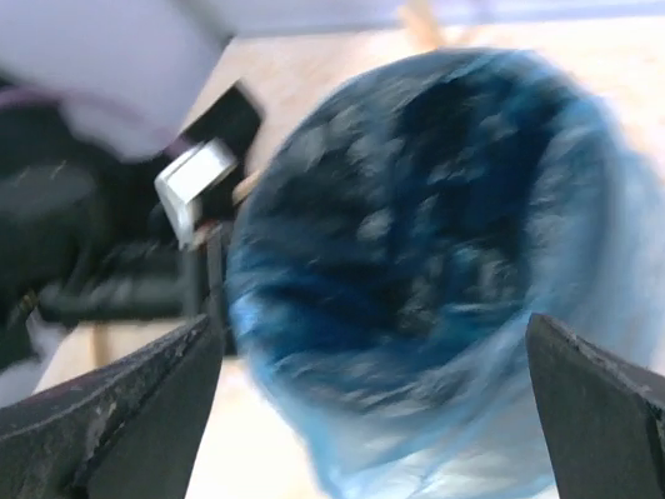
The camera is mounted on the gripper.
Question: Is the spot at pixel (278, 76) or is the spot at pixel (158, 432) the farther one from the camera?
Answer: The spot at pixel (278, 76).

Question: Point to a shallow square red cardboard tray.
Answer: Can't see any shallow square red cardboard tray.

Question: Locate the blurred bag and estimate the distance from the camera (mm).
Answer: (444, 445), 236 mm

